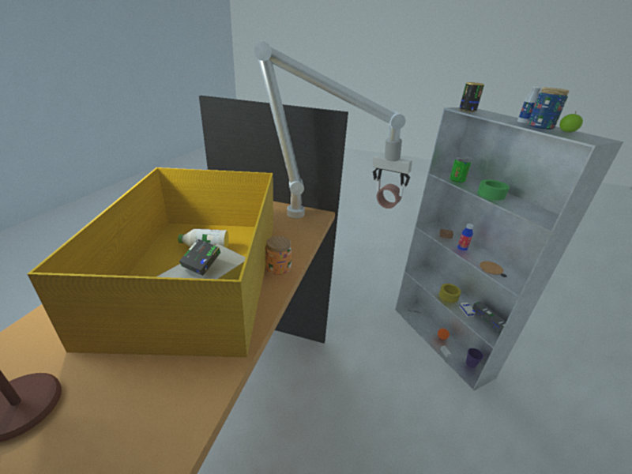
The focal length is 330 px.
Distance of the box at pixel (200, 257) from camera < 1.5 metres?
Yes.
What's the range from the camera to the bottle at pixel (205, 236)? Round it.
1.06 metres.
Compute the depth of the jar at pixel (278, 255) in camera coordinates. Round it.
0.97 metres.
